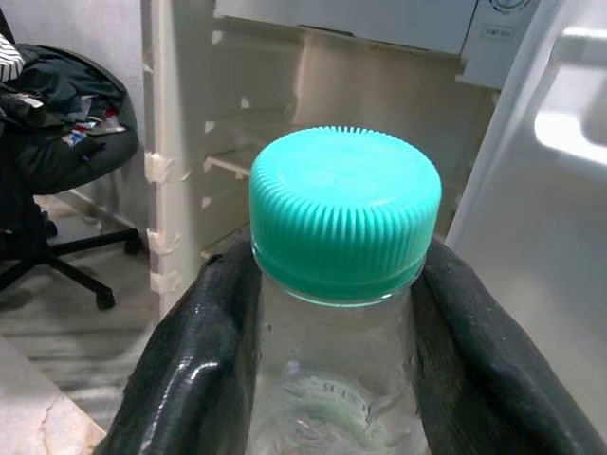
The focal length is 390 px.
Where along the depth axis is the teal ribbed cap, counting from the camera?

Around 2.4 inches.

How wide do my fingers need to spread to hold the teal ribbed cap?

Around 1.3 inches.

